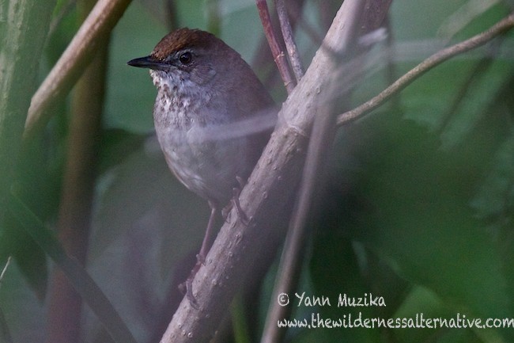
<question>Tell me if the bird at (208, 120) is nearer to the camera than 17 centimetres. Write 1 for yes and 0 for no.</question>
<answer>0</answer>
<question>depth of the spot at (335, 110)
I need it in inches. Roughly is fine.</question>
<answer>About 12 inches.</answer>
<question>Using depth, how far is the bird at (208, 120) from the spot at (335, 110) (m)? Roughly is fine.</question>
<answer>About 0.06 metres.</answer>
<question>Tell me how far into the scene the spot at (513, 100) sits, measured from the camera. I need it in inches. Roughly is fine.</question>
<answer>About 13 inches.</answer>
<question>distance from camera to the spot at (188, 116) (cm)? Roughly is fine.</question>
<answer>About 35 centimetres.</answer>
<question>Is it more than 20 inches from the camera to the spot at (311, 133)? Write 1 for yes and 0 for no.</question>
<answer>0</answer>
